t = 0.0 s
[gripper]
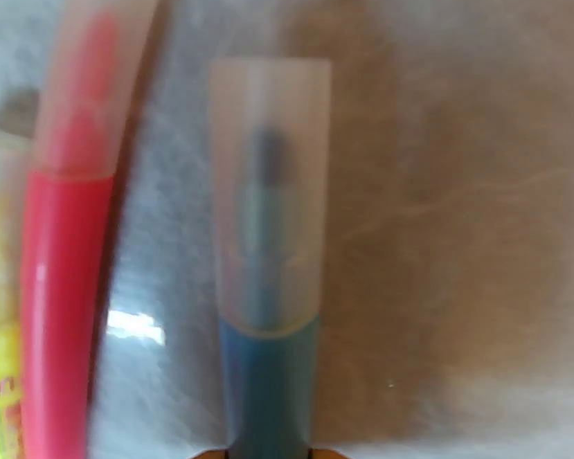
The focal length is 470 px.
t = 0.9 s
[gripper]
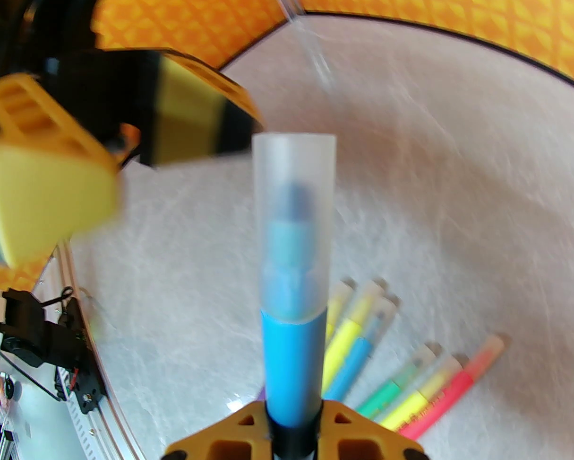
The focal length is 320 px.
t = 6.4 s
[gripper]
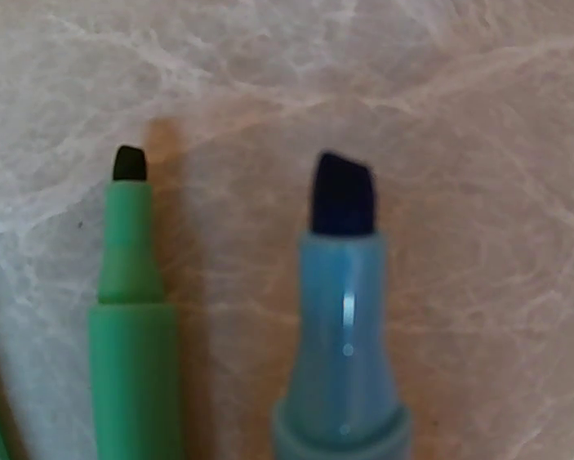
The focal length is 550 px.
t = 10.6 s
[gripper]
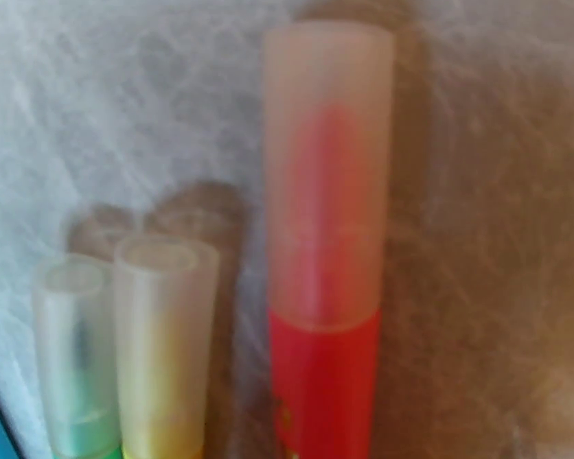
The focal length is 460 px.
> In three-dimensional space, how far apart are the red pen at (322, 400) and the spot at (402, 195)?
Somewhere around 3.0 cm.
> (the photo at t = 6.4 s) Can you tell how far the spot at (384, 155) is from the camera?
Roughly 9.5 cm.
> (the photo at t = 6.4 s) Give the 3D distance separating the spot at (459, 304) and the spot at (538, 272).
Close to 1.7 cm.
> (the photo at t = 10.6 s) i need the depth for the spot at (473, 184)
That's 6.0 cm.
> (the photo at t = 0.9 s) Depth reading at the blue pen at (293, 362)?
Approximately 6.5 cm.
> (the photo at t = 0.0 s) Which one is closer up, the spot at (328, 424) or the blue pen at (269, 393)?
Closer: the blue pen at (269, 393)
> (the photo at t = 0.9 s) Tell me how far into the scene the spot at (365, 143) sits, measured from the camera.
Its depth is about 33.1 cm.
